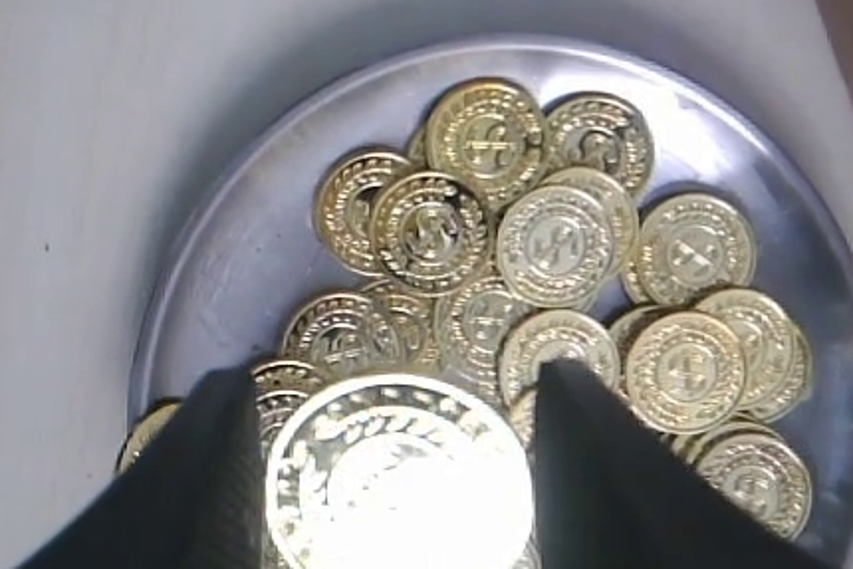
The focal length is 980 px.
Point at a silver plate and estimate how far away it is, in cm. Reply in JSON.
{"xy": [246, 264], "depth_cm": 26.0}
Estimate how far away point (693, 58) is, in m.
0.28
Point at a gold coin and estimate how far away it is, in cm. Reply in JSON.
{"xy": [687, 367], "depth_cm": 27.0}
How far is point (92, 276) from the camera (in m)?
0.26
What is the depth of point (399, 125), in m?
0.27
